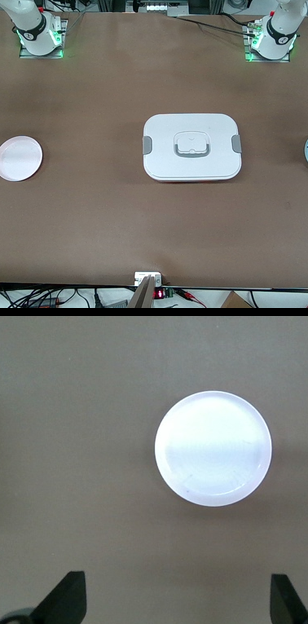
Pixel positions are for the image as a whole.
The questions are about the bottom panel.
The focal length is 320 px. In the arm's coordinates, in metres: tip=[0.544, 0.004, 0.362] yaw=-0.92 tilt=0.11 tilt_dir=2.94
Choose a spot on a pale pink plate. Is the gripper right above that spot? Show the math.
Pale pink plate: pixel (212, 450)
Spot straight below the gripper: (210, 462)
Offset right in the picture ≈ 0.003 m
Offset up in the picture ≈ 0.020 m
Picture right, in the arm's axes = (cos(yaw), sin(yaw)) = (cos(-0.92), sin(-0.92)) = (0.606, -0.796)
Picture up, in the arm's axes = (-sin(yaw), cos(yaw)) = (0.796, 0.606)
Move = offset right * picture right + offset up * picture up = 0.003 * (0.606, -0.796) + 0.020 * (0.796, 0.606) = (0.018, 0.010) m
New position = tip + move = (0.544, 0.004) + (0.018, 0.010) = (0.562, 0.014) m
Distance to move = sqrt(0.018^2 + 0.010^2) = 0.021 m
Lined up (within 0.02 m)? 0.021 >= 0.02, so no
